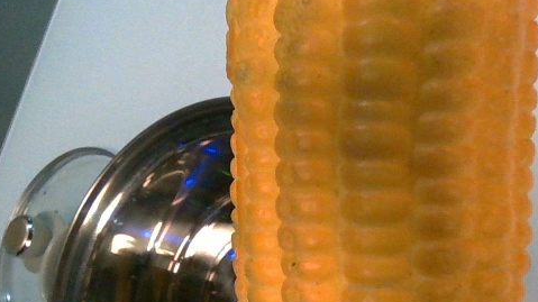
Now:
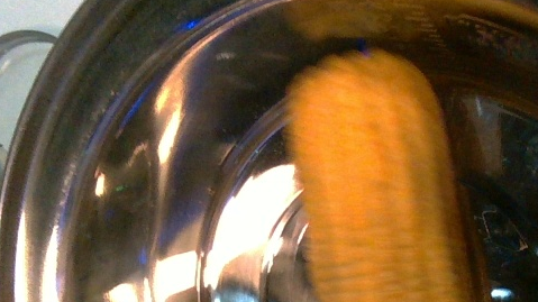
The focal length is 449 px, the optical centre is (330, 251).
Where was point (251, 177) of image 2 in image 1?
[206, 228]
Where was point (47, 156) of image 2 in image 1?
[106, 194]
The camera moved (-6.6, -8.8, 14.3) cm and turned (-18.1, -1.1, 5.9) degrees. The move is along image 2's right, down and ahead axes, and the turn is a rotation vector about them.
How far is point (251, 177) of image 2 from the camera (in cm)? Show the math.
In image 1: (206, 228)
Lens distortion: small
Corrected for the turn = (206, 228) rotated by (18.1, 1.1, -5.9) degrees = (198, 93)
Disparity in y = 93 − 177 = -84 px
Pixels from centre = 93 − 251 = -158 px
Depth = (focal length × move down − pixels from centre × move ahead) ÷ disparity = (449 × (-8.8) − (-158) × 14.3) ÷ (-84) = (-3951.2 − (-2259.4)) ÷ (-84) = -1691.8 ÷ (-84) = 20.1 cm
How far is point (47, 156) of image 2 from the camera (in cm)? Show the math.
In image 1: (106, 194)
Lens distortion: small
Corrected for the turn = (106, 194) rotated by (18.1, 1.1, -5.9) degrees = (85, 66)
Disparity in y = 66 − 156 = -90 px
Pixels from centre = 66 − 251 = -185 px
Depth = (focal length × move down − pixels from centre × move ahead) ÷ disparity = (449 × (-8.8) − (-185) × 14.3) ÷ (-90) = (-3951.2 − (-2645.5)) ÷ (-90) = -1305.7 ÷ (-90) = 14.5 cm
